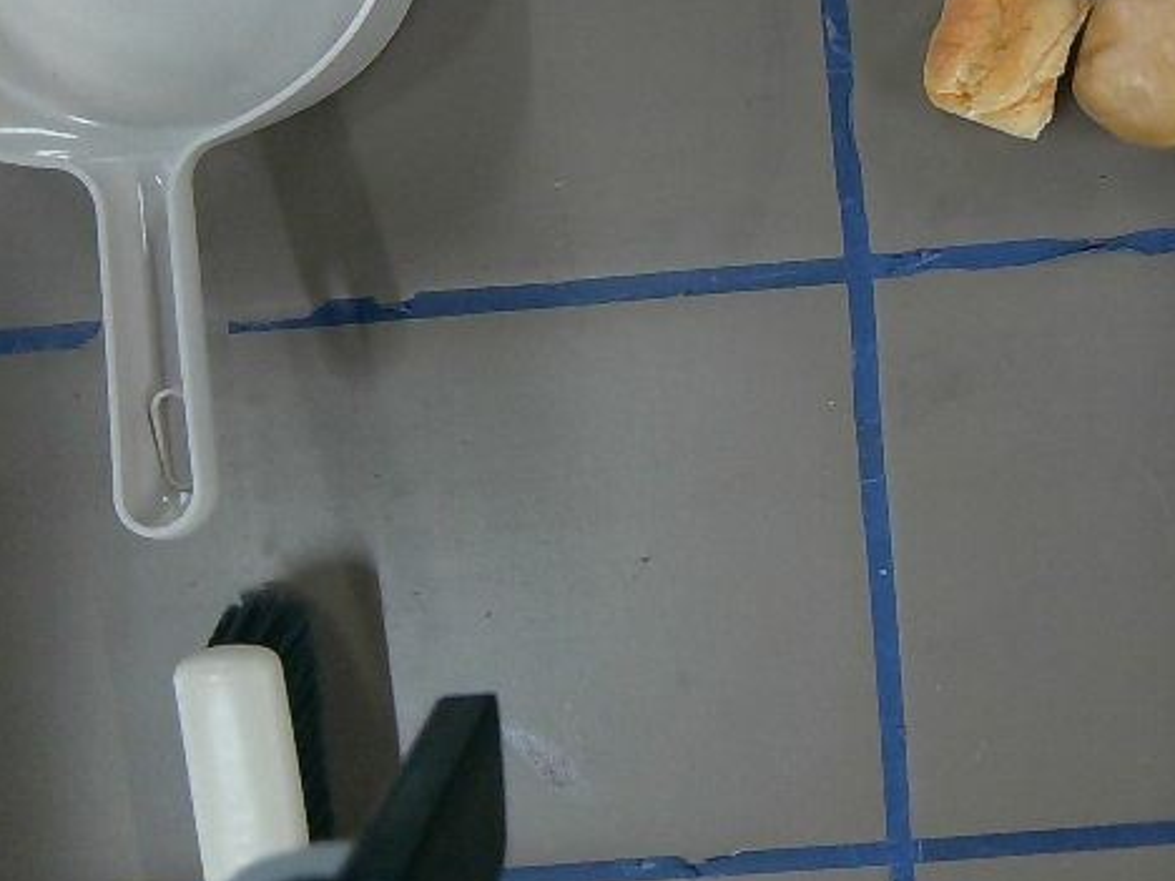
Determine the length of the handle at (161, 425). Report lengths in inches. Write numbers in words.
five inches
